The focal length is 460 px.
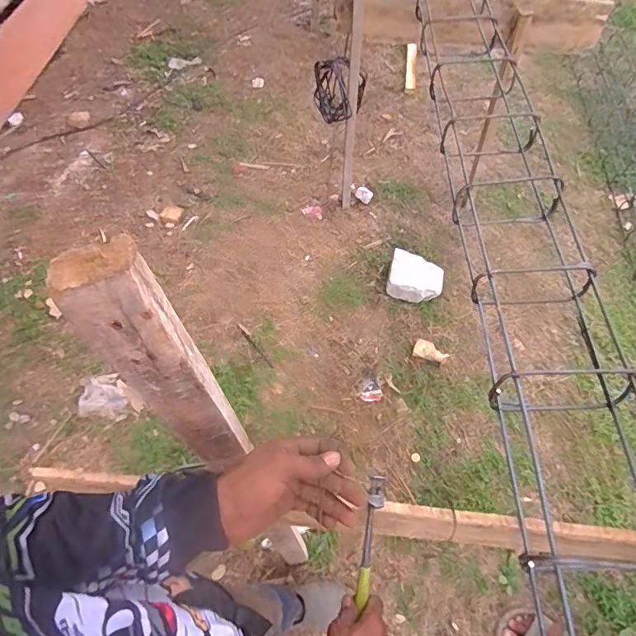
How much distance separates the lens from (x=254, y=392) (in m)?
1.591

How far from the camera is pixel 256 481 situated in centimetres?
38.7

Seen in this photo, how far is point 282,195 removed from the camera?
2.097 m

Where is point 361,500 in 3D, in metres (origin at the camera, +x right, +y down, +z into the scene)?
(0.039, 0.163, 0.410)

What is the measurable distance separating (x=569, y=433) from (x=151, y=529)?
149.5cm

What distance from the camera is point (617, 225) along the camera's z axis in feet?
6.514

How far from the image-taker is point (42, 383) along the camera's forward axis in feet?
5.170

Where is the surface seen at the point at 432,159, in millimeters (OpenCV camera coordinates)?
(559, -776, 2253)

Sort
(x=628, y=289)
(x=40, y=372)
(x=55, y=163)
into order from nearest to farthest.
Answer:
(x=40, y=372) → (x=628, y=289) → (x=55, y=163)

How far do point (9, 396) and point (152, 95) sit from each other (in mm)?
1796

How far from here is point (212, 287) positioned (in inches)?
71.31

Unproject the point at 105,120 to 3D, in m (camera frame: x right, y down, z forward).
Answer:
(-1.100, -1.019, 2.379)

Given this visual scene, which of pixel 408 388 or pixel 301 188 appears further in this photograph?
pixel 301 188

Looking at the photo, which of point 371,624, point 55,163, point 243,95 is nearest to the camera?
point 371,624

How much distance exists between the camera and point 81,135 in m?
2.302

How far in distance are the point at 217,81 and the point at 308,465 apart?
8.911ft

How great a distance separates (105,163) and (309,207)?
39.26 inches

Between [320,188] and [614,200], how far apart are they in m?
1.310

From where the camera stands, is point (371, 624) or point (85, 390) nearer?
point (371, 624)

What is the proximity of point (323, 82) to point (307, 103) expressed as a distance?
0.909 meters

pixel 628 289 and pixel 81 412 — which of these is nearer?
pixel 81 412

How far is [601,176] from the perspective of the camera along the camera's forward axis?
2128 mm

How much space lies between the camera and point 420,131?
7.824ft
